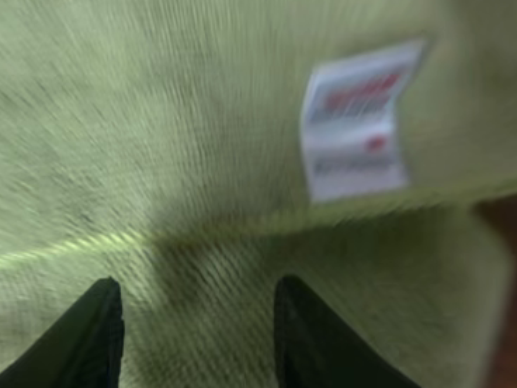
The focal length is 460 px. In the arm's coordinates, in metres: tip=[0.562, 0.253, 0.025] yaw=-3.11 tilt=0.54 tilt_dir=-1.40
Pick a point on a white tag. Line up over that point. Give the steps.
White tag: pixel (360, 118)
Where the gripper would land: (201, 286)
Gap right in the picture ≈ 0.043 m
Gap up in the picture ≈ 0.046 m
Picture right, in the arm's axes = (cos(yaw), sin(yaw)) = (cos(-3.11), sin(-3.11)) = (-1.000, -0.032)
Picture up, in the arm's axes = (-sin(yaw), cos(yaw)) = (0.032, -1.000)
Move = gap right × picture right + gap up × picture up = 0.043 × (-1.000, -0.032) + 0.046 × (0.032, -1.000) = (-0.042, -0.047) m
Goal = tip + move = (0.562, 0.253) + (-0.042, -0.047) = (0.520, 0.206) m
Length of the move = √((-0.042)² + (-0.047)²) = 0.063 m
Lined up to begin with (within 0.02 m)? 0.063 ≥ 0.02, so no
